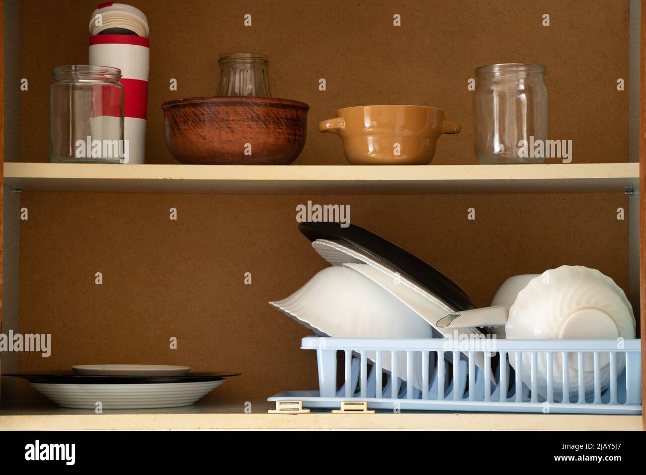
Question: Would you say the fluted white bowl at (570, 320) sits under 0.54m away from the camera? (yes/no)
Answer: No.

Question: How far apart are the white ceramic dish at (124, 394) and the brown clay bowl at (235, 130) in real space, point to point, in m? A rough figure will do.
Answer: 0.3m.

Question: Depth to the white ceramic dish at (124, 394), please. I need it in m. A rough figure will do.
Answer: 1.3m.

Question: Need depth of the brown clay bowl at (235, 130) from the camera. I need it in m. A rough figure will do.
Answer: 1.3m.

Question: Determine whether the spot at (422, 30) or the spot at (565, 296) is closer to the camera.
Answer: The spot at (565, 296).

